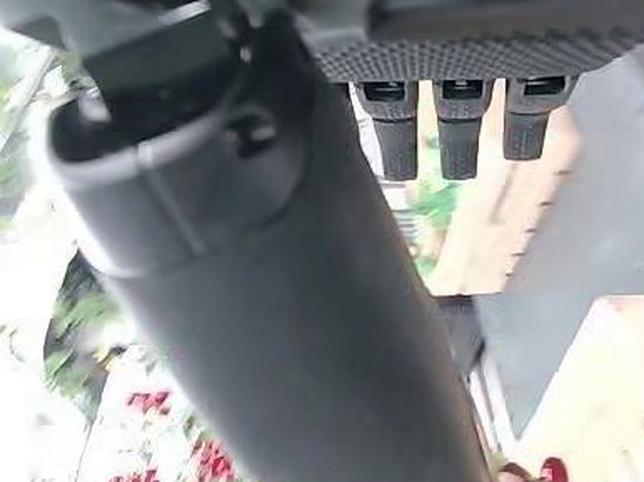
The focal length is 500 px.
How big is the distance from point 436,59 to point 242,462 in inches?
2.88

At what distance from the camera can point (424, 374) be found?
0.081 m

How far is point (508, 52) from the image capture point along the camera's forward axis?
0.249ft

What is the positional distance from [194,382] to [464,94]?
11.9 centimetres

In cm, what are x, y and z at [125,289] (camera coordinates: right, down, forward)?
(-2.4, 0.6, 6.7)

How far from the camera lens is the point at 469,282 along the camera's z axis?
0.890 m

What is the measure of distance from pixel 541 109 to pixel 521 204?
61.1 cm

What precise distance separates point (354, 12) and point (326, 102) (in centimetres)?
1.2

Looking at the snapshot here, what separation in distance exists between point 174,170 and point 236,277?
1.5 cm

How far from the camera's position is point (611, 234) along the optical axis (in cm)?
55.0

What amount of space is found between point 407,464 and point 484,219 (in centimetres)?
70.2

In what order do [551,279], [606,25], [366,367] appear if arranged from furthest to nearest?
[551,279]
[366,367]
[606,25]

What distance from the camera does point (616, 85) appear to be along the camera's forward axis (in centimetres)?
52.7

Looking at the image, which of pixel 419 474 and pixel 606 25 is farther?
pixel 419 474

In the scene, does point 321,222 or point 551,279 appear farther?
point 551,279

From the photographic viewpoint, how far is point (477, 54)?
0.080 metres

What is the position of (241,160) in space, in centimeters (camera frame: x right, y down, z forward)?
(-0.9, -0.9, 5.7)

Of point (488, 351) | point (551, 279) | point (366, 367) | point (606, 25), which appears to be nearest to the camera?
point (606, 25)

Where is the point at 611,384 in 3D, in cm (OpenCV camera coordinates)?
(27.7, 13.8, 44.9)

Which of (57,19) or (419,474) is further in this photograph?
(419,474)

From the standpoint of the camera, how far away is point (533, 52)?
74mm

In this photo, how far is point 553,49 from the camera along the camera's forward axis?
7.1cm

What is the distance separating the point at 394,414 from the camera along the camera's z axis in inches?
3.02
